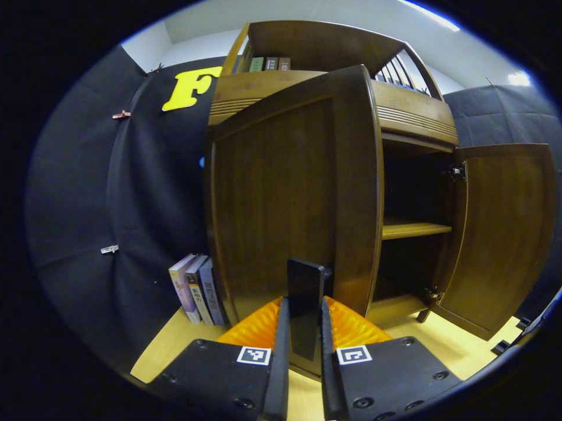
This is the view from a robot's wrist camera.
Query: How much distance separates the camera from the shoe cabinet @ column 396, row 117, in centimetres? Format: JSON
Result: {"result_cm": 28.3}
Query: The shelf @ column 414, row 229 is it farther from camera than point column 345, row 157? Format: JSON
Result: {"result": true}
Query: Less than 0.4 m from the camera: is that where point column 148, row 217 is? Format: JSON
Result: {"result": false}
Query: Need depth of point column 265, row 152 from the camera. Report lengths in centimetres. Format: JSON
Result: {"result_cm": 21.3}
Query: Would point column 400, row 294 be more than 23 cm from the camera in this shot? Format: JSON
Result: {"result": true}
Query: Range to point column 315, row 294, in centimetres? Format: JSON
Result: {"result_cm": 11.7}
